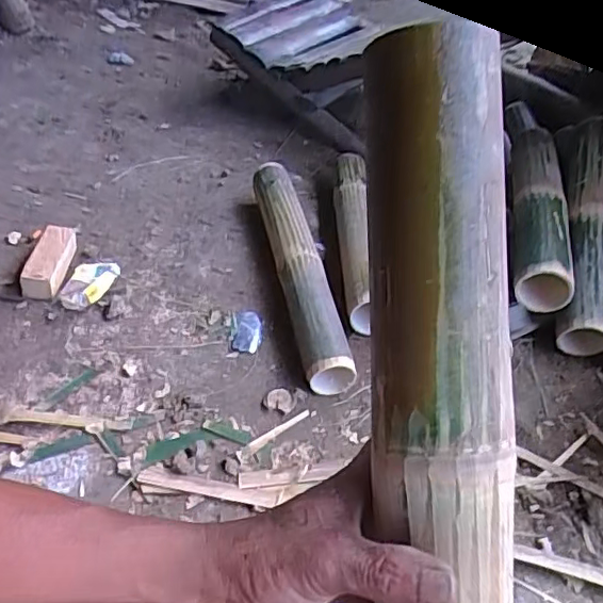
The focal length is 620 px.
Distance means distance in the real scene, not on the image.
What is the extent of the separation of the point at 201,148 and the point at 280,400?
3.117 ft

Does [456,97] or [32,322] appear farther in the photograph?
[32,322]

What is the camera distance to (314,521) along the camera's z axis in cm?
29.8

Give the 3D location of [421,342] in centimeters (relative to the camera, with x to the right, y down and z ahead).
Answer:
(5.6, 1.9, 28.9)

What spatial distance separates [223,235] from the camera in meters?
1.112

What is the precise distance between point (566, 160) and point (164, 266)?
2.503 ft

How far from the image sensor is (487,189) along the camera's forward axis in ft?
0.956

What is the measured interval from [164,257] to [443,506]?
2.785ft

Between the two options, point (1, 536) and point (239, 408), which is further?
point (239, 408)

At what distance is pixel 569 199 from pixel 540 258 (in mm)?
249

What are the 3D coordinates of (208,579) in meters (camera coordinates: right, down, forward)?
(-0.044, 0.130, 0.290)

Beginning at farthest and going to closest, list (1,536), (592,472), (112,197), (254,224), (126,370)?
1. (112,197)
2. (254,224)
3. (126,370)
4. (592,472)
5. (1,536)

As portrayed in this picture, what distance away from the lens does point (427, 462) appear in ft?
0.926

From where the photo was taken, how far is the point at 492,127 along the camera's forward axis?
29.8 centimetres

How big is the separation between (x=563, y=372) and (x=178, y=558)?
75.9 cm

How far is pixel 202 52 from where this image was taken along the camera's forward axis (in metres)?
2.487

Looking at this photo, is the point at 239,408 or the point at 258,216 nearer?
the point at 239,408

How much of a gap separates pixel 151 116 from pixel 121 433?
3.775ft

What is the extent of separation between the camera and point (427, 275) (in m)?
0.287

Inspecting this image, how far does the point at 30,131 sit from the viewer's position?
144.5 centimetres

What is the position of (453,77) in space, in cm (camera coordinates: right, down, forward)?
(7.2, -10.6, 29.2)

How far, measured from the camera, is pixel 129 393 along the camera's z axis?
81.8 centimetres

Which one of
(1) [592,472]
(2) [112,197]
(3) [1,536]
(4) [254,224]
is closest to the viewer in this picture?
(3) [1,536]
